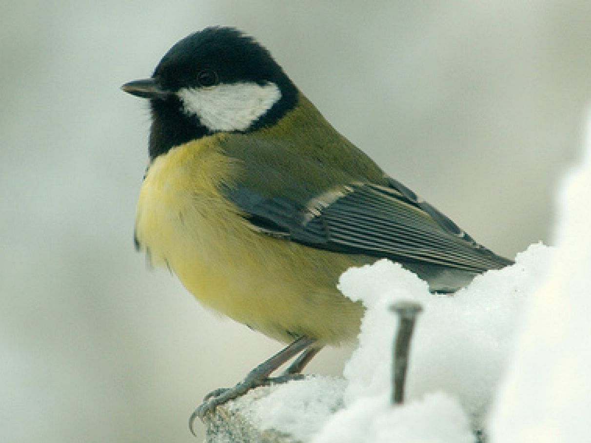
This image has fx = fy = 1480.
How far is point (x=360, y=209) from where the picture was taken, in inches? Return JSON. -> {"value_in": 12.8}
what is distance of the great tit bird to the camera
Answer in inches. Return JSON. -> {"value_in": 12.5}
When you look at this picture and think about how far things are from the camera, which would you say is nearer, point (x=578, y=398) or point (x=284, y=246)? Return JSON. -> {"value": "point (x=578, y=398)"}
If you stretched a string from point (x=284, y=246) straight to the great tit bird at (x=275, y=204), how long would it be, in inches? Return JSON. -> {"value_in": 0.4}
I want to know how far point (x=547, y=337) is from point (x=578, y=398). Answer in inches. Return JSON. -> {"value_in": 0.4}
Estimate the camera's range to point (x=547, y=337). Answer in inches. Return JSON. -> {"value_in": 7.0}
